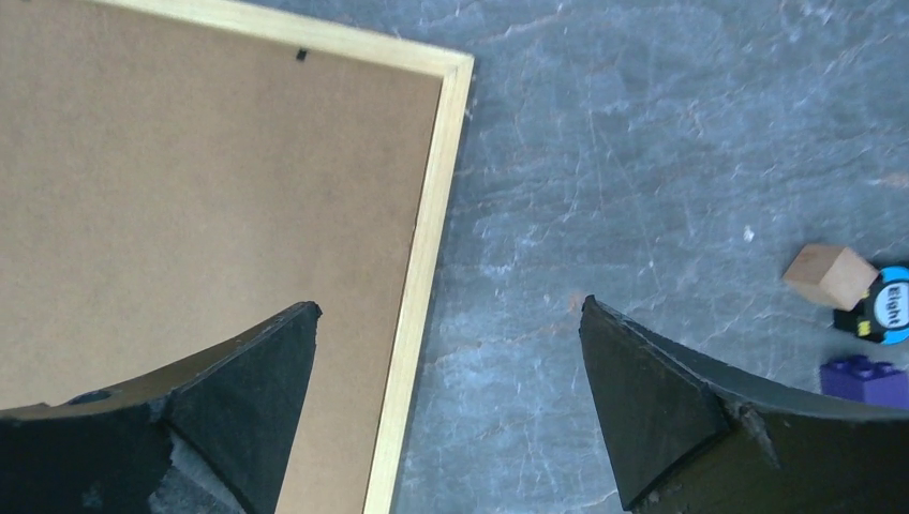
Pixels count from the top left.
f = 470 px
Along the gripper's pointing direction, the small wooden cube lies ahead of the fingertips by 9.3 cm.
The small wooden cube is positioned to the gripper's right.
